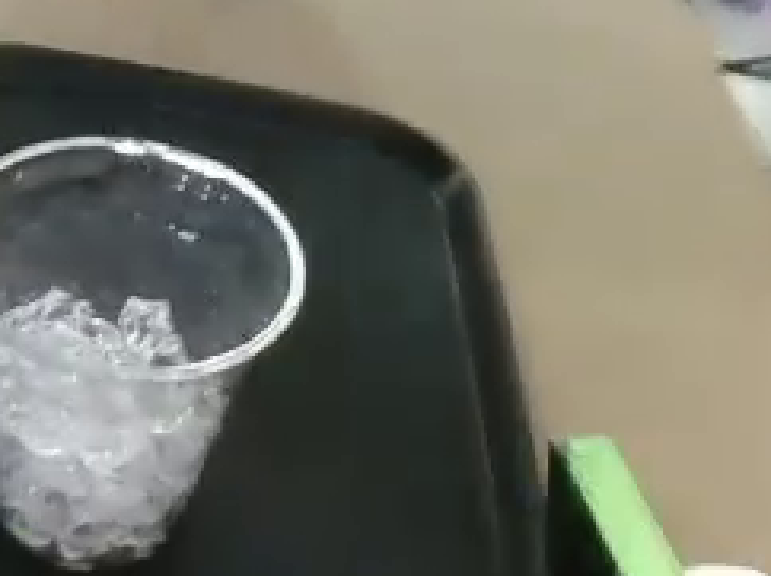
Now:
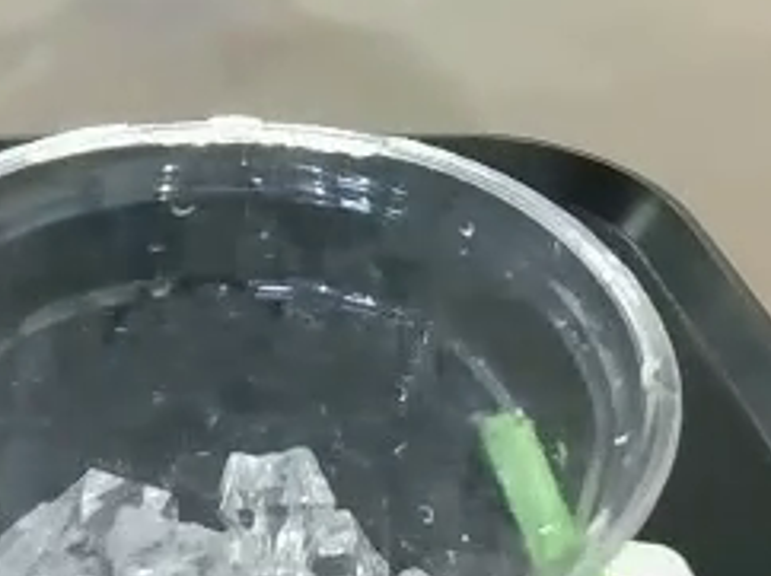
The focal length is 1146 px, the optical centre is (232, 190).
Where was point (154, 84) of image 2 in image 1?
[149, 17]
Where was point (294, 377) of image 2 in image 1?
[163, 263]
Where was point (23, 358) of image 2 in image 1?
[43, 233]
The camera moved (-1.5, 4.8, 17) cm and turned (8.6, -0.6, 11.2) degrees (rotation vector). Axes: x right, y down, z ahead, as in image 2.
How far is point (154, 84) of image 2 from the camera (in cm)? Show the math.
Same point in image 1: (149, 17)
Lens distortion: small
With the camera's turn undone = (149, 17) rotated by (-8.6, 0.6, -11.2) degrees = (147, 207)
Disparity in y = 207 − 84 = 123 px
Pixels from centre = 207 − 190 = 17 px
Depth = (focal length × move down − pixels from centre × move ahead) ÷ disparity = (1146 × 4.8 − 17 × 17) ÷ 123 = (5500.8 − 289) ÷ 123 = 5211.8 ÷ 123 = 42.4 cm
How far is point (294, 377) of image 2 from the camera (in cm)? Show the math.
Same point in image 1: (163, 263)
Lens distortion: small
With the camera's turn undone = (163, 263) rotated by (-8.6, 0.6, -11.2) degrees = (206, 449)
Disparity in x = 206 − 294 = -88 px
Pixels from centre = 206 − 232 = -26 px
Depth = (focal length × move right − pixels from centre × move ahead) ÷ disparity = (1146 × (-1.5) − (-26) × 17) ÷ (-88) = (-1719 − (-442)) ÷ (-88) = -1277 ÷ (-88) = 14.5 cm
